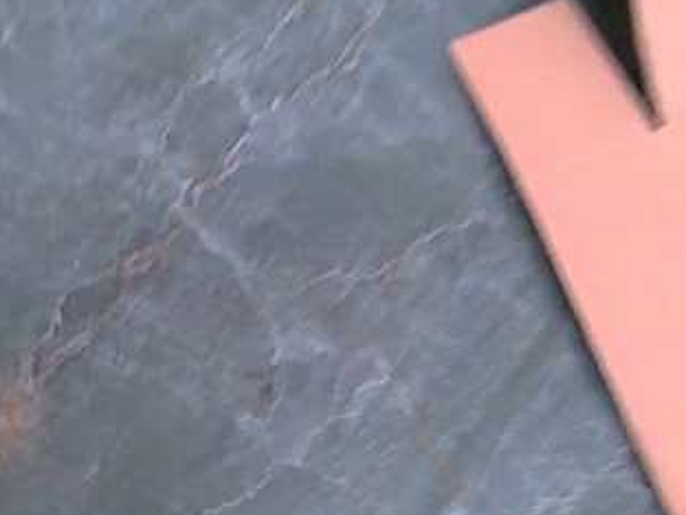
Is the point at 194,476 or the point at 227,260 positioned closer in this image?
the point at 194,476

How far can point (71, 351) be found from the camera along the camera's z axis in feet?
0.610

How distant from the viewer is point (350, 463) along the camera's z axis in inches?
7.68

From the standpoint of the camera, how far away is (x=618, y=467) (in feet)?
0.701

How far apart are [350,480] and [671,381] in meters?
0.084

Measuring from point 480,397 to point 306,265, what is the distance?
0.052m

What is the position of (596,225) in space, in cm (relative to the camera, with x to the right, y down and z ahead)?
(6.2, -0.7, 22.6)

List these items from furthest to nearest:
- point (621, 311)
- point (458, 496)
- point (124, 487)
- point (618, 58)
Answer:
point (618, 58), point (621, 311), point (458, 496), point (124, 487)

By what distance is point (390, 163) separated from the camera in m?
0.226

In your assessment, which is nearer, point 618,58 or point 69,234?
point 69,234

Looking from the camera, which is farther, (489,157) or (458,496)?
(489,157)

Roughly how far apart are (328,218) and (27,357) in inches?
3.12

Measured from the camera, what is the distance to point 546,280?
22.7cm

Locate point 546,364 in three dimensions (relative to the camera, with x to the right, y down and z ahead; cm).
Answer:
(4.9, 2.7, 21.8)

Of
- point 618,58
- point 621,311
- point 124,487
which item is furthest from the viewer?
point 618,58

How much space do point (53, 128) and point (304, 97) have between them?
63 millimetres

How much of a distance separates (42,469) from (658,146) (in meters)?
0.168

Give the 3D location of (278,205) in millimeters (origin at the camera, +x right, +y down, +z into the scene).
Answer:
(-16, -12, 213)

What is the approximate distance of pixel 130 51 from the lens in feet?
0.710

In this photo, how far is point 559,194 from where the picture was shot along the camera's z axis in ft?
0.743

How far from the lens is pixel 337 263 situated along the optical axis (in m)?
0.212

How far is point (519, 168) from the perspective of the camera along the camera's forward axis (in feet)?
0.749

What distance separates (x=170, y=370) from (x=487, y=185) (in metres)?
0.095
